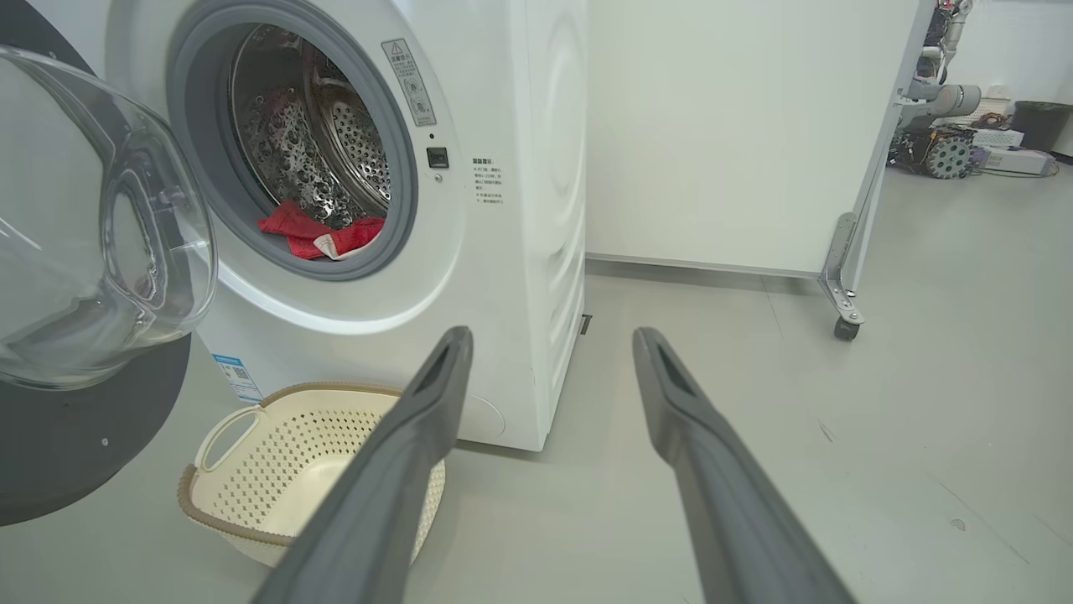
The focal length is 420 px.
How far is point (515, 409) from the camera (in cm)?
60.1
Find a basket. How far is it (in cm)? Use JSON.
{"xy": [251, 496], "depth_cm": 55.0}
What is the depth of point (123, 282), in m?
0.33
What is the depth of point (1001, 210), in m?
1.51
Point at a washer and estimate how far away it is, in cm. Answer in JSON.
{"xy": [392, 137], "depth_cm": 42.3}
